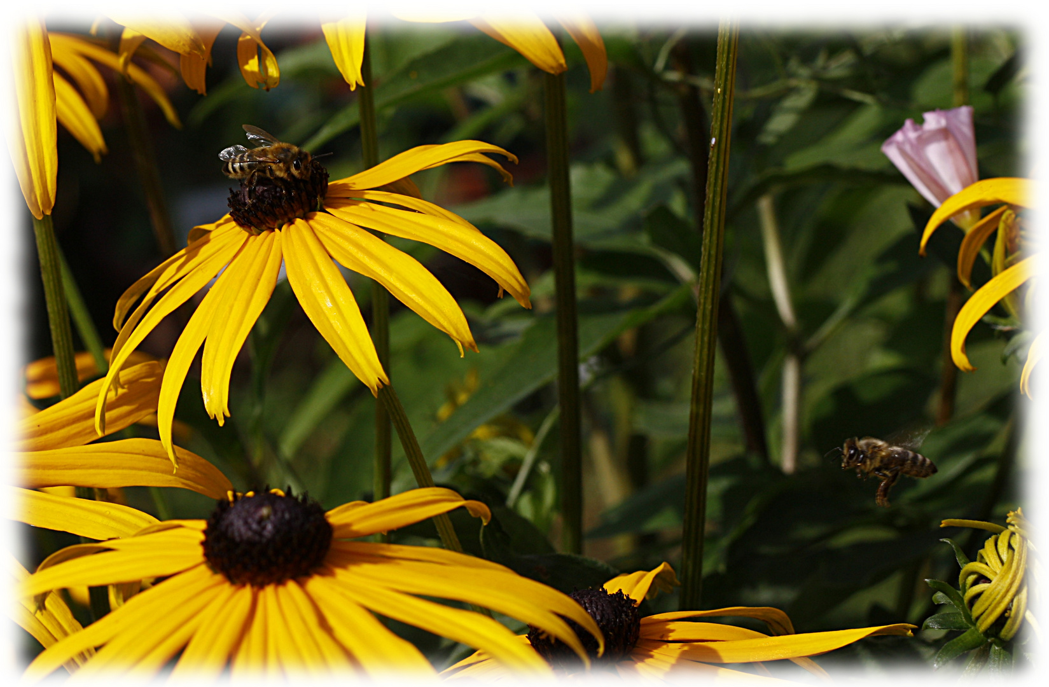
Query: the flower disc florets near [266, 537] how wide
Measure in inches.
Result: 0.7 inches
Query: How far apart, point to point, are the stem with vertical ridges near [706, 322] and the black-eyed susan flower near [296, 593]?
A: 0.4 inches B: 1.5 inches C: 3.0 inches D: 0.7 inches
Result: C: 3.0 inches
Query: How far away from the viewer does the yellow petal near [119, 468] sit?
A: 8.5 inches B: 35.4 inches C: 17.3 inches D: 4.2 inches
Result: A: 8.5 inches
